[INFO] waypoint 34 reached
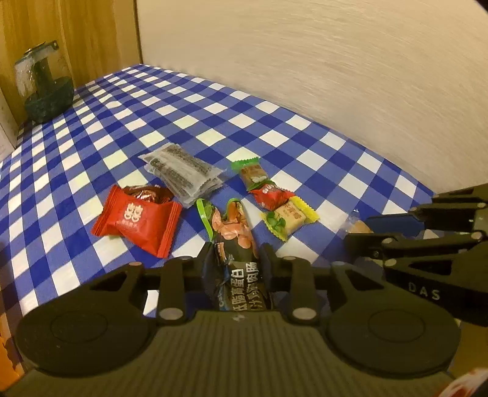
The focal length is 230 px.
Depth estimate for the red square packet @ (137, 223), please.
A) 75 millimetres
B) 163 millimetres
B
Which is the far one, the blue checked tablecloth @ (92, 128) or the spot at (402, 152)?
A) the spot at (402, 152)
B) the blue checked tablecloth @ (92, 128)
B
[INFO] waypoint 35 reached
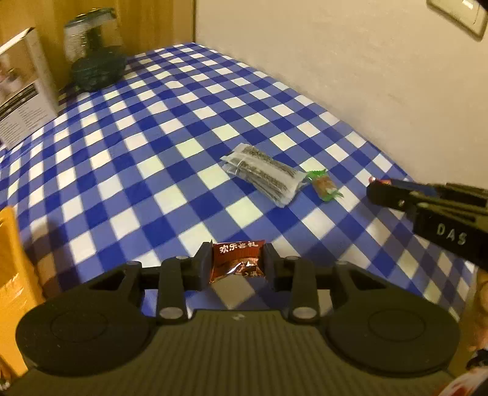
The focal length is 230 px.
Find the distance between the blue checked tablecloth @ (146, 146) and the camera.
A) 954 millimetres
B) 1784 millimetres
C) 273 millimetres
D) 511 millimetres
C
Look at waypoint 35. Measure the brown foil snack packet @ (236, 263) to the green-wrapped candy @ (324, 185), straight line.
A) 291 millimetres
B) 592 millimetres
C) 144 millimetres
C
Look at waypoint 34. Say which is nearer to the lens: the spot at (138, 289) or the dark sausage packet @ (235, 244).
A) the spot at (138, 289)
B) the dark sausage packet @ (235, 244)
A
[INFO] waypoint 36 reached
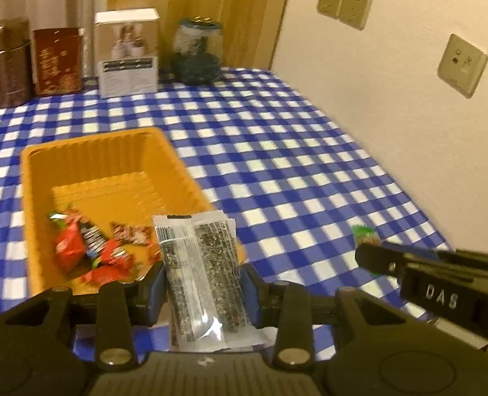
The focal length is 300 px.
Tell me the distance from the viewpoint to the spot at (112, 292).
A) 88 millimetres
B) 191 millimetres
A
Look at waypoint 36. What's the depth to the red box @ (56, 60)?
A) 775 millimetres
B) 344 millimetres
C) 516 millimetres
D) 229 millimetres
C
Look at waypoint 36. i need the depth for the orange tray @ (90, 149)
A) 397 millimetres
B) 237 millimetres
A
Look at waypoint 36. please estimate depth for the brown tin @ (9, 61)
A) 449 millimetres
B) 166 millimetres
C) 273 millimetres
A
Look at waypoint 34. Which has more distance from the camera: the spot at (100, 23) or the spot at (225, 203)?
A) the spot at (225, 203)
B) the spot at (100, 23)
B
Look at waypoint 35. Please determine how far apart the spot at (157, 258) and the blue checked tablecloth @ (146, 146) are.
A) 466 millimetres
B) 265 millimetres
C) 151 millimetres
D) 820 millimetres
C
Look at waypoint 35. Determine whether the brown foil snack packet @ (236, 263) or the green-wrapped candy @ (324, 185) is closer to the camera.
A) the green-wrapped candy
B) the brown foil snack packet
B
